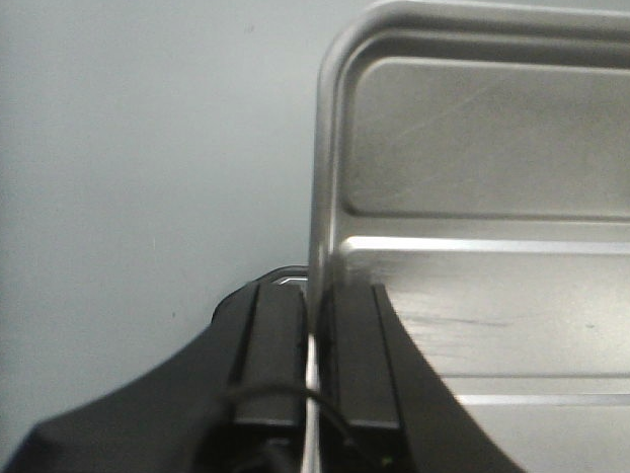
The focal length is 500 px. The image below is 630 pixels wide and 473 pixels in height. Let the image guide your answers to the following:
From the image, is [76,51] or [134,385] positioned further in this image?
[76,51]

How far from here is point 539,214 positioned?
5.68 inches

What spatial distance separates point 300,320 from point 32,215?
97.9 cm

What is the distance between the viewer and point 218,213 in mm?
978

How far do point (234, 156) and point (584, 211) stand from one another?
871 millimetres

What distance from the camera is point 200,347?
8.5cm

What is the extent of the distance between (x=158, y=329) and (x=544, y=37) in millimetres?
949

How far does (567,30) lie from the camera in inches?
4.61

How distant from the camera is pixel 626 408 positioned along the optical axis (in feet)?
0.532

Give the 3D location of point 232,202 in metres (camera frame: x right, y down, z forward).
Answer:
(-0.163, -0.068, 0.980)

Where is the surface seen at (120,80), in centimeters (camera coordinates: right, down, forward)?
(-36.8, -29.5, 92.7)

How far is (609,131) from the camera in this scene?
140mm

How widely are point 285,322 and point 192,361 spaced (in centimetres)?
2.3

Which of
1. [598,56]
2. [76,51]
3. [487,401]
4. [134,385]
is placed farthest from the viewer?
[76,51]

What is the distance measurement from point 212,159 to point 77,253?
30.8 centimetres

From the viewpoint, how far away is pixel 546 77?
0.134 m

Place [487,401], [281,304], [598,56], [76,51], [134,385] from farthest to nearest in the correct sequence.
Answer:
1. [76,51]
2. [487,401]
3. [598,56]
4. [281,304]
5. [134,385]

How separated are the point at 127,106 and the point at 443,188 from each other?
92.1 cm

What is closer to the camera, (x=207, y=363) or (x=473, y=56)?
(x=207, y=363)

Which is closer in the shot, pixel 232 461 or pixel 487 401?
pixel 232 461

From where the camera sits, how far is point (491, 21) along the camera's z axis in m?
0.113

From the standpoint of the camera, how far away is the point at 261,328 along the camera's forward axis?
0.096m

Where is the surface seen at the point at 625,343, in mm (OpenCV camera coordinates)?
(94, 32, 155)
